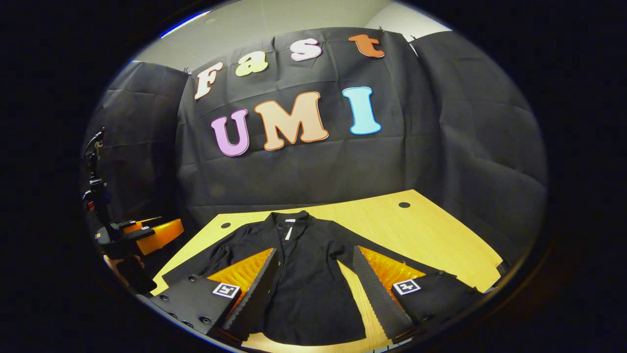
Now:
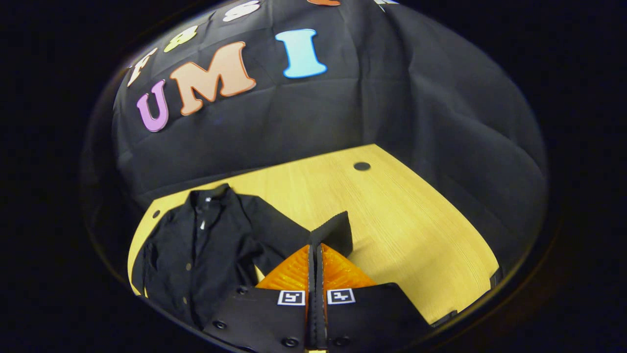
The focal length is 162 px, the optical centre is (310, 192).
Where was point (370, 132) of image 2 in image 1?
[410, 180]
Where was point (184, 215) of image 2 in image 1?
[267, 229]
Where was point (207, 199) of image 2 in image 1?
[290, 220]
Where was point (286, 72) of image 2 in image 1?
[352, 129]
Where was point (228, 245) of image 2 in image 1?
[315, 250]
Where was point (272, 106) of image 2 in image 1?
[340, 156]
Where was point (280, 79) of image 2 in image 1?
[347, 134]
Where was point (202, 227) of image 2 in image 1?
[286, 238]
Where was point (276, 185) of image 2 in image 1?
[342, 215]
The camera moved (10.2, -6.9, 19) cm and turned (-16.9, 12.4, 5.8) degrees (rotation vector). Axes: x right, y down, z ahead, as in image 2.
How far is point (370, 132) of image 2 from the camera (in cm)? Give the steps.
In image 1: (410, 180)
Lens distortion: too large to triangulate
Depth by eye: about 63.2 cm
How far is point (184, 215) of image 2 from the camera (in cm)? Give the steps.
In image 1: (267, 229)
Lens distortion: too large to triangulate
Depth by eye: about 38.7 cm
